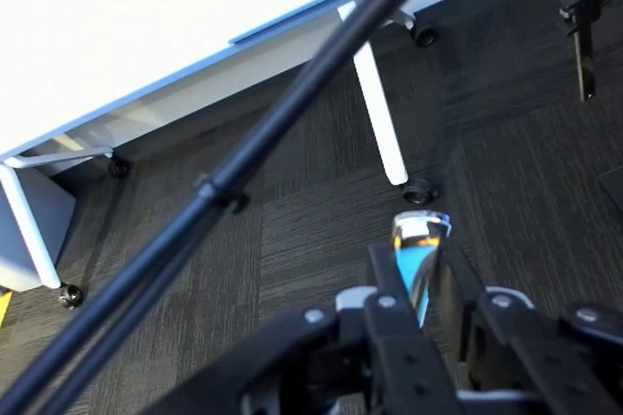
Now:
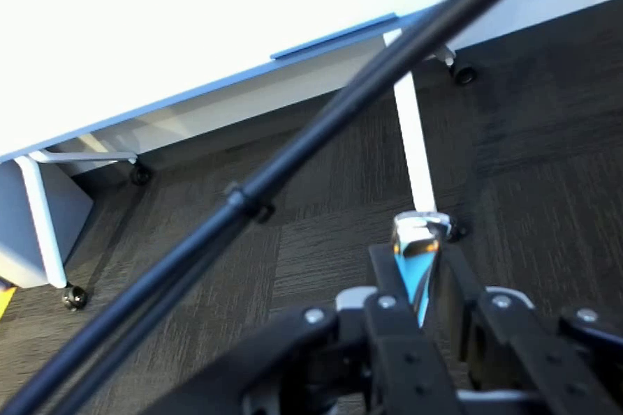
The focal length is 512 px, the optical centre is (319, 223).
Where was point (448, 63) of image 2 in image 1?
[408, 26]
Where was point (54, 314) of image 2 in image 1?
[53, 313]
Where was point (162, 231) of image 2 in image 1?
[147, 222]
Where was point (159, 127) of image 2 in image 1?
[131, 119]
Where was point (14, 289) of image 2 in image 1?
[10, 293]
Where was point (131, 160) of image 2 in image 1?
[108, 154]
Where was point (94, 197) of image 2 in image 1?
[76, 194]
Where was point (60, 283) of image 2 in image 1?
[54, 283]
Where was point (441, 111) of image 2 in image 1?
[406, 75]
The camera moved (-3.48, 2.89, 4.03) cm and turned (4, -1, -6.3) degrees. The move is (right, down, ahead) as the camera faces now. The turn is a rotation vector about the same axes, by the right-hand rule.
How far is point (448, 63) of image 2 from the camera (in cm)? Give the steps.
Match in image 1: (408, 26)
Lens distortion: small
Without the rotation = (408, 26) rotated by (-4, 1, 6.3) degrees = (434, 76)
Shift in x = 434 - 448 = -14 px
Pixels from centre = 434 - 319 = 115 px
Depth = (focal length · move right - pixels from centre · move ahead) / shift = (512 · (-3.48) - 115 · 4.03) / (-14) = (-1781.76 - 463.45) / (-14) = -2245.21 / (-14) = 160.4 cm
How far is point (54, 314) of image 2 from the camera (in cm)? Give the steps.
Match in image 1: (53, 313)
Lens distortion: small
Without the rotation = (53, 313) rotated by (-4, 1, 6.3) degrees = (51, 320)
Shift in y = 320 - 314 = 6 px, too small to triangulate
Depth ≈ 172.8 cm
